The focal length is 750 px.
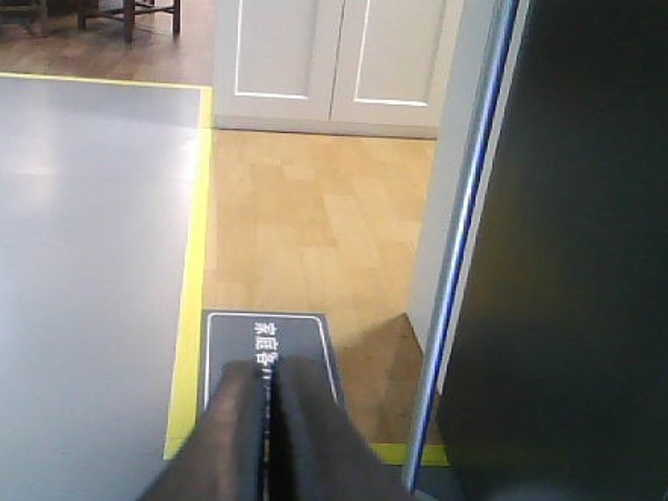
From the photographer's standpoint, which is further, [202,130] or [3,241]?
[202,130]

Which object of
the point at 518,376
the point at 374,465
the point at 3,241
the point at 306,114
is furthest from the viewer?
the point at 306,114

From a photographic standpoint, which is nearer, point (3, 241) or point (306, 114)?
point (3, 241)

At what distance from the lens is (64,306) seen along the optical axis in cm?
166.4

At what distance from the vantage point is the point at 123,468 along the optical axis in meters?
1.276

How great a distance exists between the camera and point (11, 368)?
145.8 centimetres

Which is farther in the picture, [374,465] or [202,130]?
[202,130]

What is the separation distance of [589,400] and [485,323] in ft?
1.197

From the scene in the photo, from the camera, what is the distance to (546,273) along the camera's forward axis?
1063 mm

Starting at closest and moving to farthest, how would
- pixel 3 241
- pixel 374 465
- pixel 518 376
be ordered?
pixel 374 465, pixel 518 376, pixel 3 241

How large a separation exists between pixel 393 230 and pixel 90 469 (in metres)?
1.326

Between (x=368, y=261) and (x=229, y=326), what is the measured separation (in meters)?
0.600

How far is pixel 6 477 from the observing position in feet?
4.011

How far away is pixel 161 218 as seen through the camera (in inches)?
82.37

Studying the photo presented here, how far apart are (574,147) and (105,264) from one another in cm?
124.2

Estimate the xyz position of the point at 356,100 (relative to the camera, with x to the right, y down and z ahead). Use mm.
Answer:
(96, -649, 3223)

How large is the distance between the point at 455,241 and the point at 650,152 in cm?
22.4

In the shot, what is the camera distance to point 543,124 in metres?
1.097

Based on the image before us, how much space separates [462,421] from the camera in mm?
1380

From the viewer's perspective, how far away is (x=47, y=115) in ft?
8.854

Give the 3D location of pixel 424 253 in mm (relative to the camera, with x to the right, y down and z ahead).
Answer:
(225, 9, 1886)

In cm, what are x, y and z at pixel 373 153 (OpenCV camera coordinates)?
(15.2, -38.0, 293.7)

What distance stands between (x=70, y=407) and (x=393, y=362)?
724 millimetres
